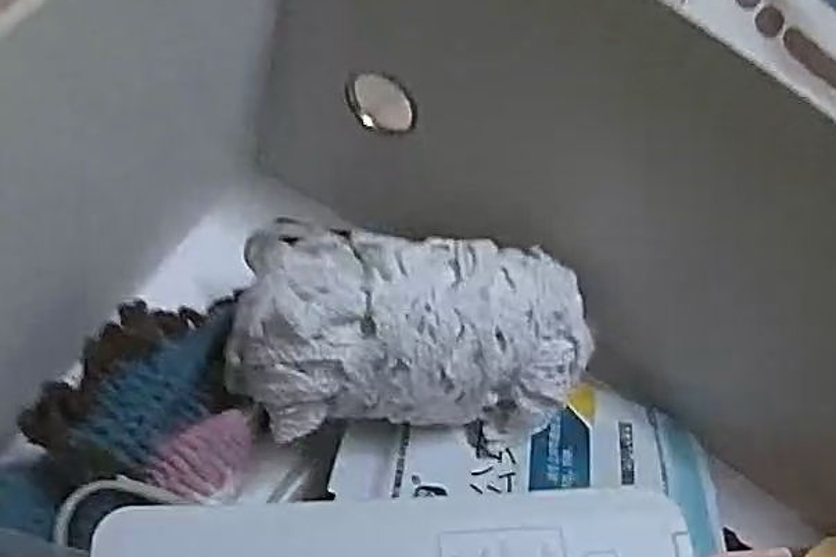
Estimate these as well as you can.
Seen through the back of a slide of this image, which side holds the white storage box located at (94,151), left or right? Right.
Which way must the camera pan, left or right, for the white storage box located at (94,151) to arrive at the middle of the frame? Left.
